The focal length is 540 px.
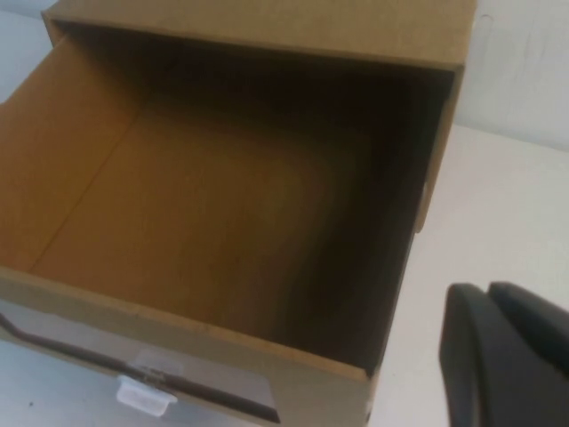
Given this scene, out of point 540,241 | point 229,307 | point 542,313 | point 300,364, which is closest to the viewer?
point 542,313

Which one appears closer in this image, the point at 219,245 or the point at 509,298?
the point at 509,298

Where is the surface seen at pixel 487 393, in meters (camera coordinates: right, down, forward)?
(0.028, 0.023, 0.072)

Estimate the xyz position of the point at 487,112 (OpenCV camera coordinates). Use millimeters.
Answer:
(264, -135, 681)

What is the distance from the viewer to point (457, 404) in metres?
0.11

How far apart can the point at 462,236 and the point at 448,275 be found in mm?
58

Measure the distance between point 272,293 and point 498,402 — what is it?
0.37 m

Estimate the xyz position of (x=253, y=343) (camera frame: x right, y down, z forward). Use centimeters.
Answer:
(-1.1, 5.6, 24.2)

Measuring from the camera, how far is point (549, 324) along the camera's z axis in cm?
9.3

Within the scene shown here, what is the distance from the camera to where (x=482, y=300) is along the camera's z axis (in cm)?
10.4

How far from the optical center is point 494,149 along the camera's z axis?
0.68m

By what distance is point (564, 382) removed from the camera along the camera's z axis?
76 mm

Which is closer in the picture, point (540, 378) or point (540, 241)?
point (540, 378)

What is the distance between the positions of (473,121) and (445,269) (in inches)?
9.61

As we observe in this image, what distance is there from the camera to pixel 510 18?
1.926 ft

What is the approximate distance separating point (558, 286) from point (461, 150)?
219 mm

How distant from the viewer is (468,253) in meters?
0.57

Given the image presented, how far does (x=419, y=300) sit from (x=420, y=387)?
9.2cm

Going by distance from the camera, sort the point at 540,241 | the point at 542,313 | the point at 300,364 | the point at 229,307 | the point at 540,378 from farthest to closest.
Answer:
the point at 540,241
the point at 229,307
the point at 300,364
the point at 542,313
the point at 540,378

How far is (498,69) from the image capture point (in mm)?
634

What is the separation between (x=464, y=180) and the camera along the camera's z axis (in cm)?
64.4

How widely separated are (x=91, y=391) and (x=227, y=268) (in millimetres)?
170

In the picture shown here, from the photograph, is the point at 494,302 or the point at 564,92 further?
the point at 564,92
